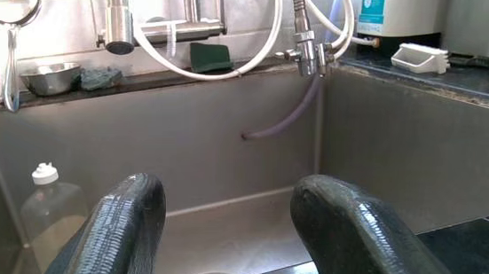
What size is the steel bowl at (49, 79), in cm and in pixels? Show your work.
True size ≈ 7.1 cm
Opposite edges: (25, 83), (80, 76)
Size in pixels = √((80 - 25)² + (83 - 76)²) = 55 px
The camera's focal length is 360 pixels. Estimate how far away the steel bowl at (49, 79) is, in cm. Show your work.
Depth = focal length · true size / size in pixels = 360 · 7.1 / 55 = 46.5 cm
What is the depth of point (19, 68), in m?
0.491
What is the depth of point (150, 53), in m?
0.480
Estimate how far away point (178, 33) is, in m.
0.504
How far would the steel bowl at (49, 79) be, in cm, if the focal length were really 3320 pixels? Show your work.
Depth = focal length · true size / size in pixels = 3320 · 7.1 / 55 = 428.6 cm
